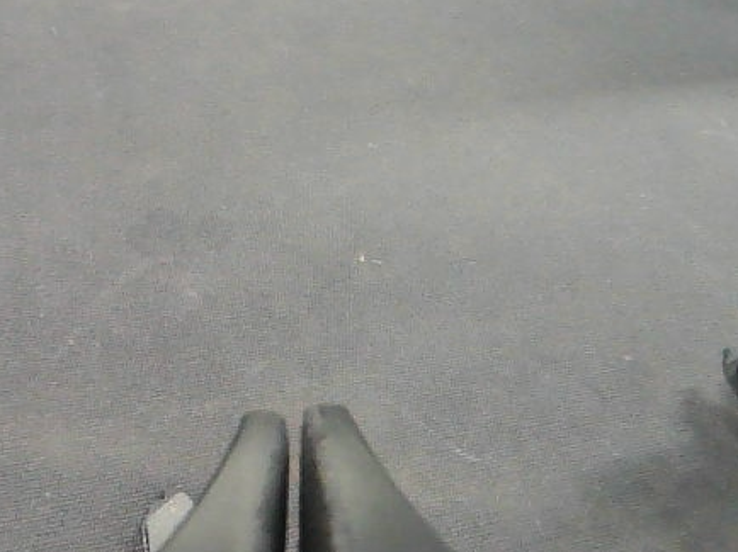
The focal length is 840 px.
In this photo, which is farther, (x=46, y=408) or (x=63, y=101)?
(x=63, y=101)

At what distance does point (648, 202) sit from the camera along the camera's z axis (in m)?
0.666

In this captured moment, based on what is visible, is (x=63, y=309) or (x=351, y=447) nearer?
(x=351, y=447)

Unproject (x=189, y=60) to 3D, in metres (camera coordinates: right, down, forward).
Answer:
(-0.146, -0.176, 0.670)

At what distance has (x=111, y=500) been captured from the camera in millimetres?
411

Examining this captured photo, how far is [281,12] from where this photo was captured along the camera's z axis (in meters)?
0.747

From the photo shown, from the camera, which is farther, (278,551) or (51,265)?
(51,265)

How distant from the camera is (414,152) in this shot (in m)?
0.650

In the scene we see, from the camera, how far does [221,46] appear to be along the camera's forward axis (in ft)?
2.272

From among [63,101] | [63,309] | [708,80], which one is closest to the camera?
[63,309]

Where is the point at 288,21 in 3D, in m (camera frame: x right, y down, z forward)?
(-0.071, -0.227, 0.738)

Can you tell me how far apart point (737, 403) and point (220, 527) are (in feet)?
1.717

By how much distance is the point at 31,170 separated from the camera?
54.9 centimetres

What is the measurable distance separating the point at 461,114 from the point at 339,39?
13.3 cm

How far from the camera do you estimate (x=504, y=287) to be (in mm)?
570

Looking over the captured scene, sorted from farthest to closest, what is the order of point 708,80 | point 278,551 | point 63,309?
1. point 708,80
2. point 63,309
3. point 278,551

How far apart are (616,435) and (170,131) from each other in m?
0.364

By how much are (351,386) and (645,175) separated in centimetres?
33.6

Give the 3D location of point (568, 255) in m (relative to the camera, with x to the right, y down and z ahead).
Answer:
(0.140, -0.015, 0.606)

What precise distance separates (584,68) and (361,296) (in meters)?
0.376

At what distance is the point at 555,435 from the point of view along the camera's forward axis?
49.9 cm

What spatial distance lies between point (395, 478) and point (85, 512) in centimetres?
16.1

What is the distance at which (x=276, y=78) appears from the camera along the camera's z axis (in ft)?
2.216
